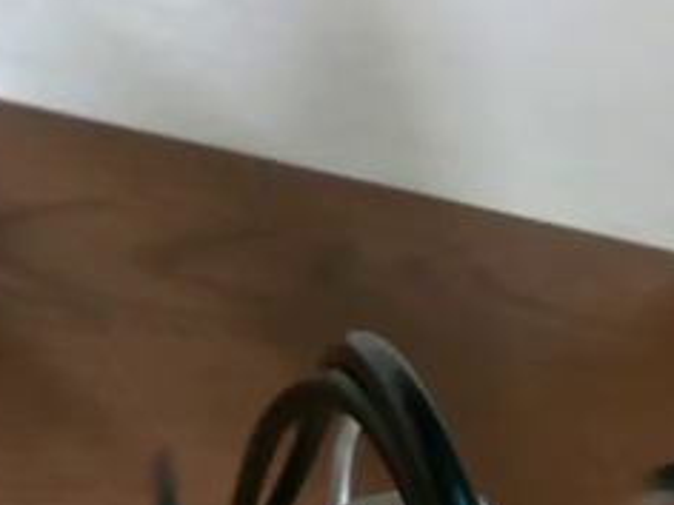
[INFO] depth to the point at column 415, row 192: 82 cm
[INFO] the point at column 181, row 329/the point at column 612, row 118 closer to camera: the point at column 181, row 329
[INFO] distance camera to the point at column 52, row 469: 53 cm
